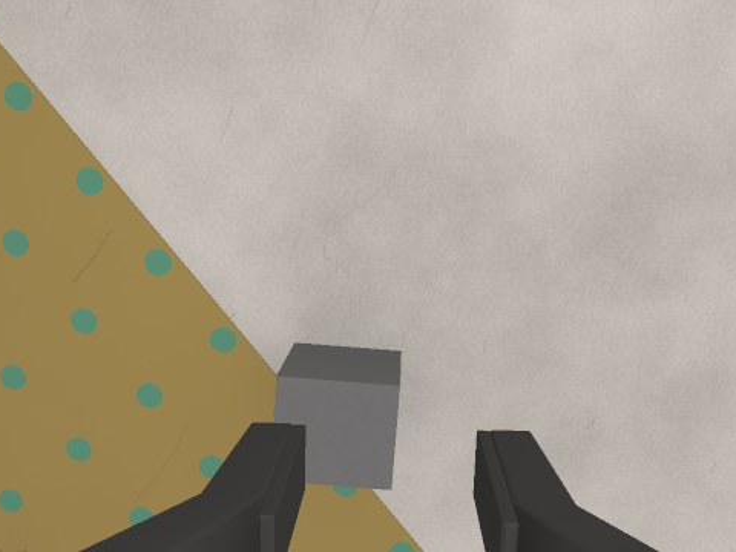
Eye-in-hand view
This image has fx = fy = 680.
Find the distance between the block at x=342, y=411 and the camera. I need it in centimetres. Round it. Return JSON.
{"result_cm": 15}

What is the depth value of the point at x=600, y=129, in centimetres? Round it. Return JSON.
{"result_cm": 16}

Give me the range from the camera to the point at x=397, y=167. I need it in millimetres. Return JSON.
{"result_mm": 163}

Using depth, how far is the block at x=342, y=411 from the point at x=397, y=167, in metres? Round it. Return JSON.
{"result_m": 0.06}

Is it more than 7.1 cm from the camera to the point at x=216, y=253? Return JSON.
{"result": true}

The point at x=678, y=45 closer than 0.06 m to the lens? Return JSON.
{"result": false}

